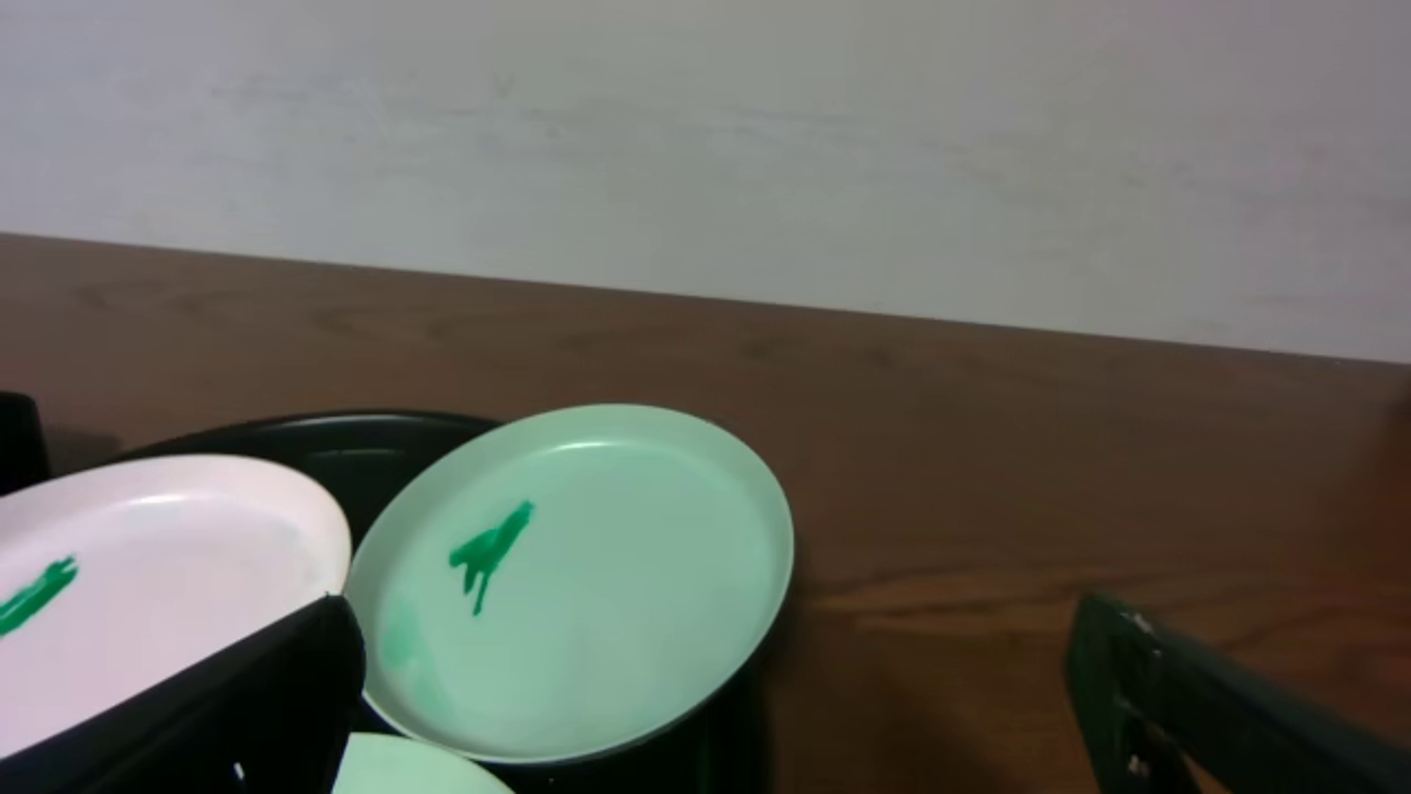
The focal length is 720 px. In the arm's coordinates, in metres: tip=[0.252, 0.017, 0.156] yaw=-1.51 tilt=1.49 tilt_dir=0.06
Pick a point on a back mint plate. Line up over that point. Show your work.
Back mint plate: at (596, 561)
Spot straight below the gripper: below the picture
Error right in the picture ≈ -0.042 m
Error up in the picture ≈ 0.171 m
Picture right, in the arm's axes = (cos(yaw), sin(yaw)) = (cos(-1.51), sin(-1.51)) = (0.061, -0.998)
Picture up, in the arm's axes = (-sin(yaw), cos(yaw)) = (0.998, 0.061)
Move = error right × picture right + error up × picture up = -0.042 × (0.061, -0.998) + 0.171 × (0.998, 0.061) = (0.168, 0.052) m
Goal = tip + move = (0.252, 0.017) + (0.168, 0.052) = (0.420, 0.069) m
Distance to move = √(0.168² + 0.052²) = 0.176 m
Lined up already (within 0.02 m)? 0.176 ≥ 0.02, so no
